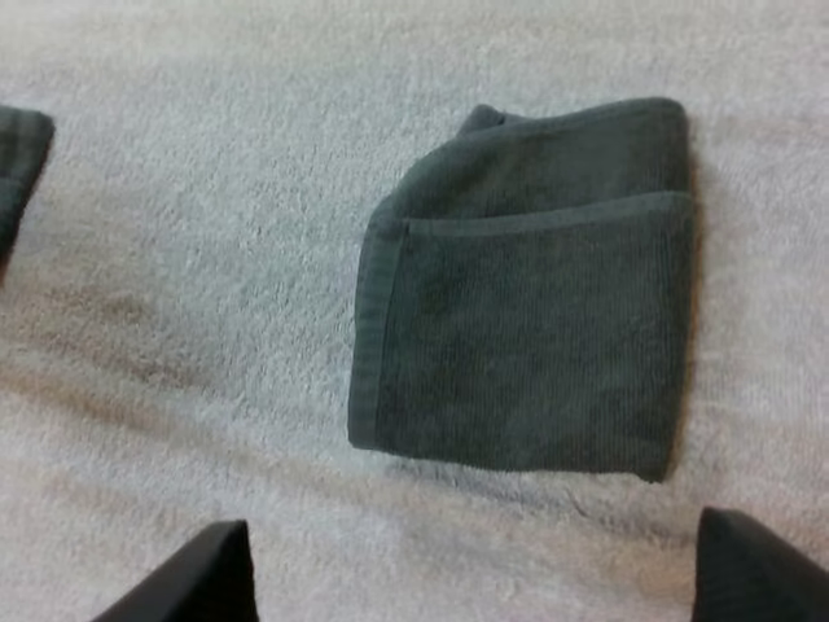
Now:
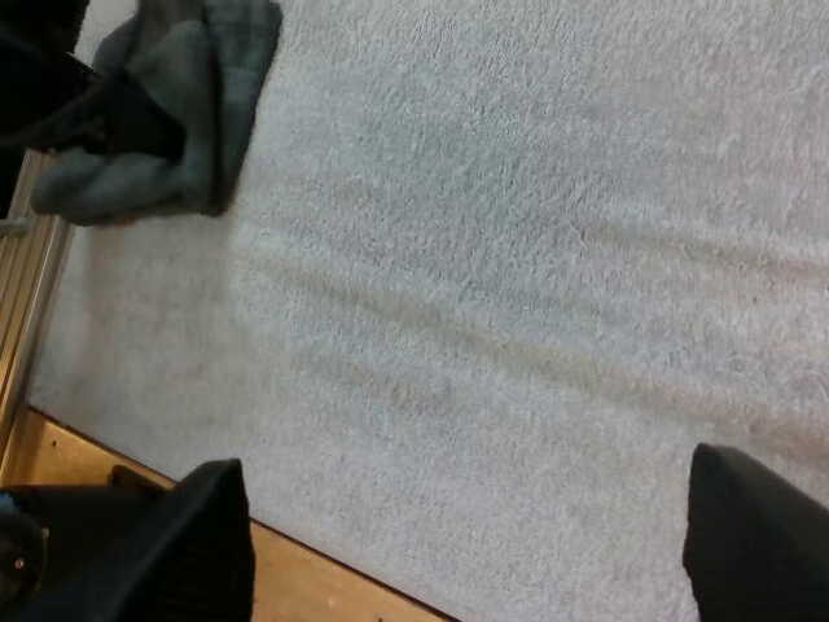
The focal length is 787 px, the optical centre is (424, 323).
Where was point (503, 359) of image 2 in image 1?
[276, 478]
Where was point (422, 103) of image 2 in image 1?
[199, 221]
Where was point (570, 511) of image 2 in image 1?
out of view
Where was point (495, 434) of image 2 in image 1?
[267, 558]
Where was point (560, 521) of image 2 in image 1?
out of view
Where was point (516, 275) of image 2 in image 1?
[290, 392]
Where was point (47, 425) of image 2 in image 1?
out of view
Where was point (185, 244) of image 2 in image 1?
out of view
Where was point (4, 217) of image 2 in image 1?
out of view
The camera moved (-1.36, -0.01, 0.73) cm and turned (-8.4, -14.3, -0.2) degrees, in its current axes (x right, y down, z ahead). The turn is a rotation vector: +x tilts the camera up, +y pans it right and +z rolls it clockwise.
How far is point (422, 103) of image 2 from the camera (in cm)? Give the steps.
In image 1: (199, 221)
Lens distortion: small
With the camera's turn undone = (199, 221) rotated by (8.4, 14.3, 0.2) degrees = (399, 106)
Shift in x = 399 - 422 = -23 px
Pixels from centre = 399 - 424 = -25 px
Depth = (focal length · move right - pixels from centre · move ahead) / shift = (787 · (-1.36) - (-25) · 0.73) / (-23) = (-1070.32 - (-18.25)) / (-23) = -1052.07 / (-23) = 45.7 cm
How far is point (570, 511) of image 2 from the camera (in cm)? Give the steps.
In image 1: out of view, so can't triangulate
Depth by eye ≈ 37.6 cm
